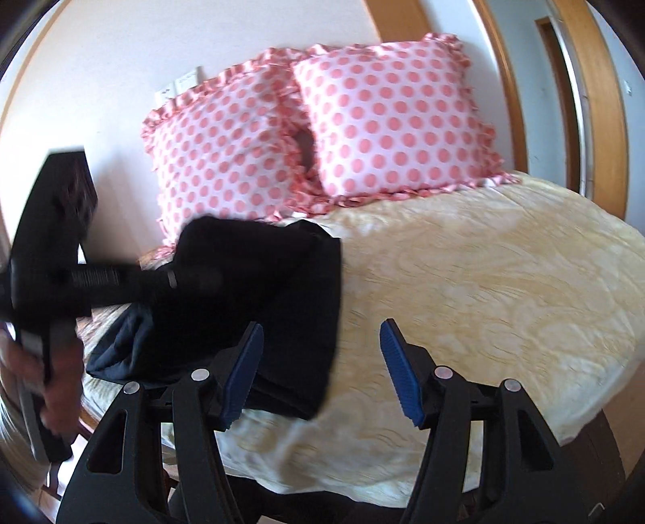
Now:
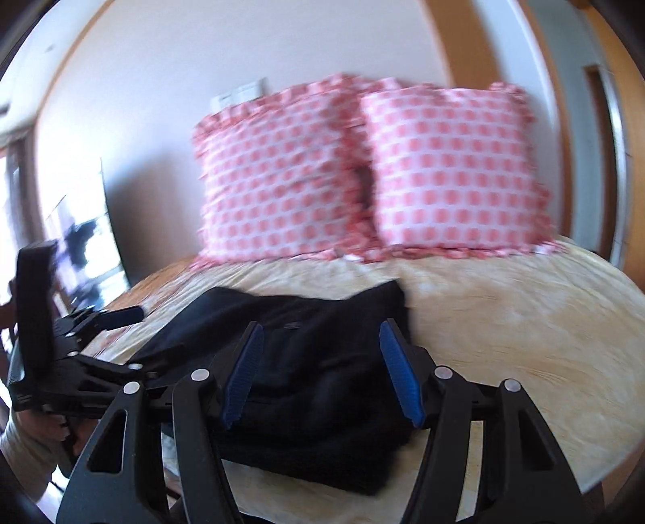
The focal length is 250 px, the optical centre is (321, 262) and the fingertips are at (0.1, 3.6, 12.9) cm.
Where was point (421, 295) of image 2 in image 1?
[361, 235]
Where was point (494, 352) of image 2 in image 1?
[439, 272]
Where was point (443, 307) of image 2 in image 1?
[384, 242]
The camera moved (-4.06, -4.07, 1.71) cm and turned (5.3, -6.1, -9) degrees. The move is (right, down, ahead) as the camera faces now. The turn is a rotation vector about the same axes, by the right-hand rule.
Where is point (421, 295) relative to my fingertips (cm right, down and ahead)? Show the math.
Match in image 1: (361, 235)
Lens distortion: too large to triangulate
Depth by eye ~ 32.8 cm
Right of the camera ~ 13.9 cm
Down from the camera ~ 4.7 cm
From the fingertips = (right, down, depth) - fingertips = (13.9, 4.7, 32.8) - (0.1, 3.6, 12.9) = (13.8, 1.1, 19.9) cm
Between the fingers? no
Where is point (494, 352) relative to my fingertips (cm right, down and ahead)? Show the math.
Match in image 1: (439, 272)
Lens distortion: too large to triangulate
Depth by eye ~ 19.3 cm
Right of the camera ~ 17.3 cm
Down from the camera ~ 9.1 cm
From the fingertips = (right, down, depth) - fingertips = (17.3, 9.1, 19.3) - (0.1, 3.6, 12.9) = (17.2, 5.5, 6.4) cm
Between the fingers? no
